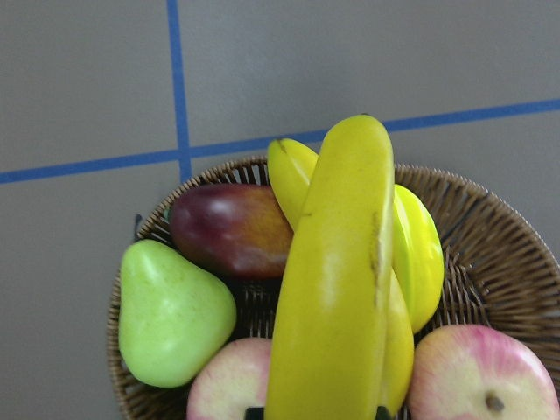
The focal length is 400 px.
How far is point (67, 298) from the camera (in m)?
0.33
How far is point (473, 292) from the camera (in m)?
0.28
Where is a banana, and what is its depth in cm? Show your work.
Position in the image: (331, 312)
Opposite edges: (286, 264), (390, 275)
Size in pixels = sqrt((390 - 286)^2 + (275 - 264)^2) = 105 px
True size: about 3.6 cm
Depth = focal length * true size / size in pixels = 400 * 3.6 / 105 = 13.7 cm
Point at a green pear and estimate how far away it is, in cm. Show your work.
Position in the image: (178, 308)
Opposite edges: (176, 386), (178, 254)
Size in pixels = sqrt((178 - 176)^2 + (386 - 254)^2) = 132 px
True size: about 8.0 cm
Depth = focal length * true size / size in pixels = 400 * 8.0 / 132 = 24.2 cm
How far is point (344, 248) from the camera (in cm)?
13.8
